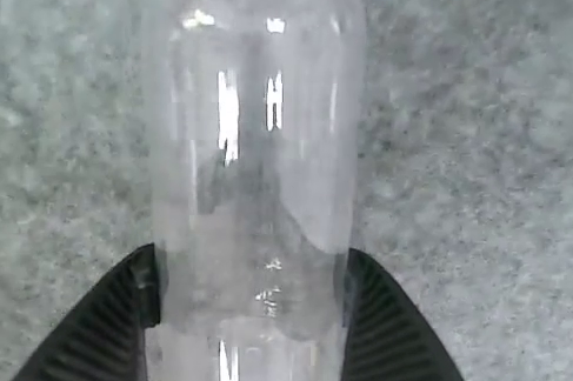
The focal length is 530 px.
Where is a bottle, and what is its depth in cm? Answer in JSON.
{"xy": [254, 18], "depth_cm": 10.4}
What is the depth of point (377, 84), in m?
0.123
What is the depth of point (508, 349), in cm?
15.0
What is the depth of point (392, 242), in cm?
13.7
